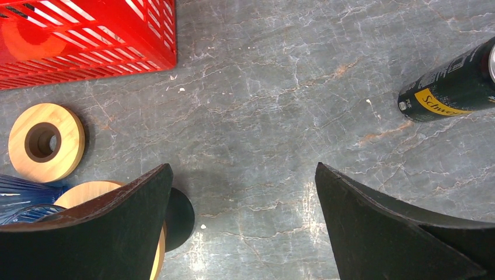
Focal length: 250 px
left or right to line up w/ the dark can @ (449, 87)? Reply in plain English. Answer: I'm going with right.
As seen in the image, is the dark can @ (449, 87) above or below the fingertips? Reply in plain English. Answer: The dark can @ (449, 87) appears above the fingertips in the image.
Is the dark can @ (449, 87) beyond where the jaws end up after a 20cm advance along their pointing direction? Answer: no
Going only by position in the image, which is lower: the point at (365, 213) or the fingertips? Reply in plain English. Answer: The point at (365, 213) is lower in the image.
